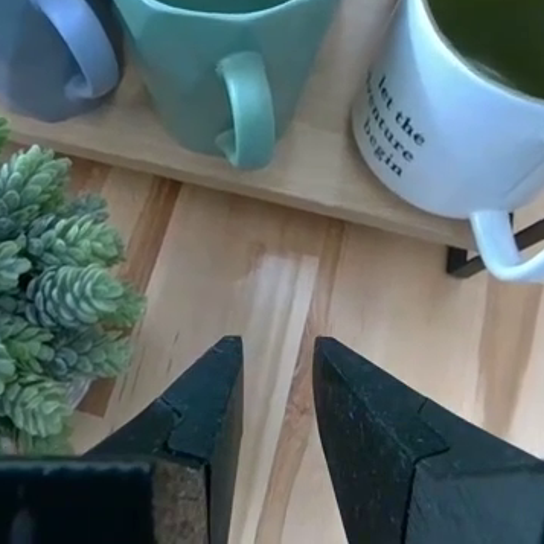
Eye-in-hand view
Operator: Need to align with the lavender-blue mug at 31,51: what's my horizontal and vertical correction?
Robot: Left 9.2 cm / up 7.2 cm
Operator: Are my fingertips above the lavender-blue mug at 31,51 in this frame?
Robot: No
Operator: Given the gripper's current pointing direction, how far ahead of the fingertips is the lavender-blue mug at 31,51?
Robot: 11.3 cm
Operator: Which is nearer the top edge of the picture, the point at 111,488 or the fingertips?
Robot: The fingertips
